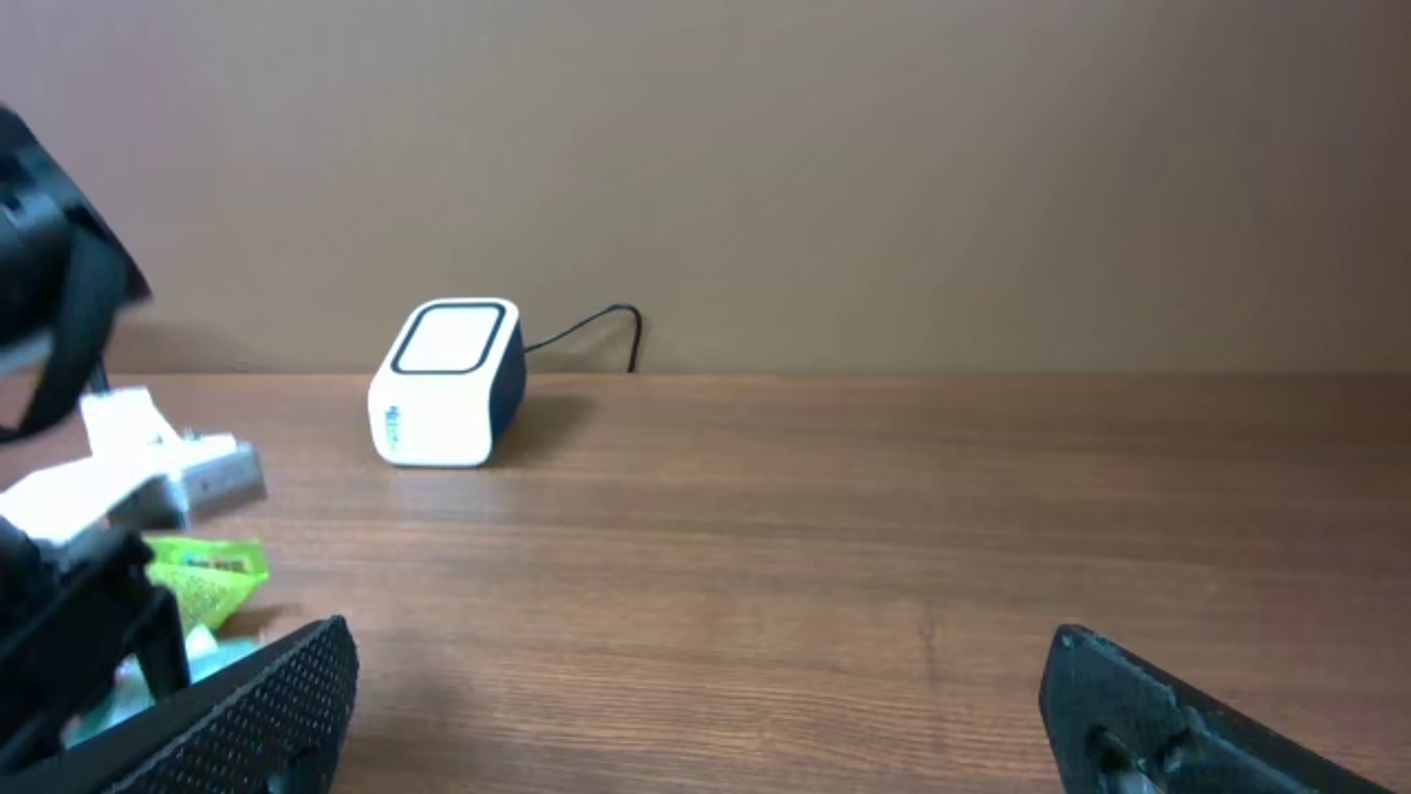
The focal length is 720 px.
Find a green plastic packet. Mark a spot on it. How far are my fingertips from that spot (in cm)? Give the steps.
Where the fingertips would meet: pixel (697, 657), depth ≈ 9.5 cm
Green plastic packet: pixel (212, 572), depth ≈ 35.6 cm
Forward = object depth - fingertip depth = 35.6 - 9.5 = 26.1 cm
Right of the fingertips ≈ -24.4 cm
Down from the fingertips ≈ 5.4 cm
Total distance = √(forward² + right² + down²) = √(26.1² + (-24.4)² + 5.4²) = 36.1 cm
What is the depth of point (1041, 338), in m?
0.594
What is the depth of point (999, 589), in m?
0.369
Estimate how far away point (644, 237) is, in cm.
59.3
